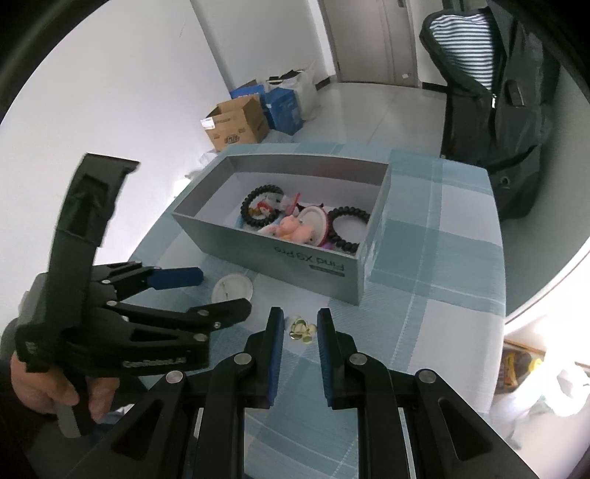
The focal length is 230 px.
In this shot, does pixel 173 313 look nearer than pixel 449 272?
Yes

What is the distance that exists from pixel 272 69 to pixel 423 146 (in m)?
1.168

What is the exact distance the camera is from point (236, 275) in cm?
20.7

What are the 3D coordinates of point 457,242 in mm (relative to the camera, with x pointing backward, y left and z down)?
(-171, -142, -12)

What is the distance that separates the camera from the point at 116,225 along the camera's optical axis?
76.9cm

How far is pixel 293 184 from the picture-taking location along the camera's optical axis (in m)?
0.226

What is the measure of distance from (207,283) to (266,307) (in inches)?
2.84

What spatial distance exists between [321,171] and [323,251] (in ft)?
0.345

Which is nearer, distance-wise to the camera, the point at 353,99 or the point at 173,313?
the point at 173,313

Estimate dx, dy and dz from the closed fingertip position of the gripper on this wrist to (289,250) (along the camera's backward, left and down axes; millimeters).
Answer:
(-10, 8, -40)

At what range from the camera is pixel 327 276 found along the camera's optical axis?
0.146 metres

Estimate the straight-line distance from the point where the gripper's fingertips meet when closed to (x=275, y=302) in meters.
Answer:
0.058

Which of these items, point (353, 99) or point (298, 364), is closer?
point (298, 364)

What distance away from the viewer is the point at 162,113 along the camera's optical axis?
75.4cm

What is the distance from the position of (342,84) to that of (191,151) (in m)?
1.731

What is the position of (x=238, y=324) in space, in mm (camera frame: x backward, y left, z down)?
(-178, 52, 58)

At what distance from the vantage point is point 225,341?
17.2cm

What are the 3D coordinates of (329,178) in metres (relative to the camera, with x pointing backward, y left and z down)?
(-0.200, -0.026, -0.070)

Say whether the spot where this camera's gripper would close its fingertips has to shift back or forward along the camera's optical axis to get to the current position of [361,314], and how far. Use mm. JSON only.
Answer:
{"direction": "forward", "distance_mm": 31}

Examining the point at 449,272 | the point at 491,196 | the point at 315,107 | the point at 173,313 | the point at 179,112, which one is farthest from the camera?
the point at 315,107

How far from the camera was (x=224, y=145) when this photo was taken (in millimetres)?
1009

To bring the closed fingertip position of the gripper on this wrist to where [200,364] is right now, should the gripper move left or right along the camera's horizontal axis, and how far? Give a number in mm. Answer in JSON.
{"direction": "left", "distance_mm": 55}

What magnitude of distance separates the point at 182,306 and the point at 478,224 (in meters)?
0.307

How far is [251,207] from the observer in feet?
0.833

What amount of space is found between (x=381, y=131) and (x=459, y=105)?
99.2 centimetres

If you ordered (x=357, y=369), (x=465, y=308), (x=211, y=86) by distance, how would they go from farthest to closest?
(x=211, y=86) > (x=465, y=308) > (x=357, y=369)

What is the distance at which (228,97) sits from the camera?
39.90 inches
